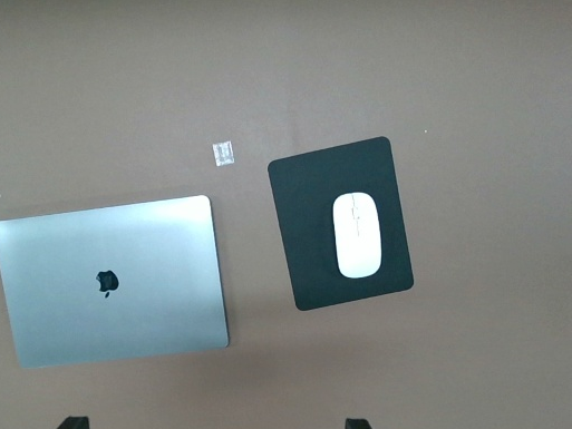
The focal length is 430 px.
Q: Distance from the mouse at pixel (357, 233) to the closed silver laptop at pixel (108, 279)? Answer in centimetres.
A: Estimated: 33.9 centimetres.
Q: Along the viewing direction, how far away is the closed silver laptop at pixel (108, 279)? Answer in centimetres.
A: 58.9 centimetres from the camera.
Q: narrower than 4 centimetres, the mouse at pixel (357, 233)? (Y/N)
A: N
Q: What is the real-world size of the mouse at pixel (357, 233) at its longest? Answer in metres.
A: Best guess, 0.114 metres.
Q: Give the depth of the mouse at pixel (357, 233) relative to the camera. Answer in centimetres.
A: Roughly 56.6 centimetres.
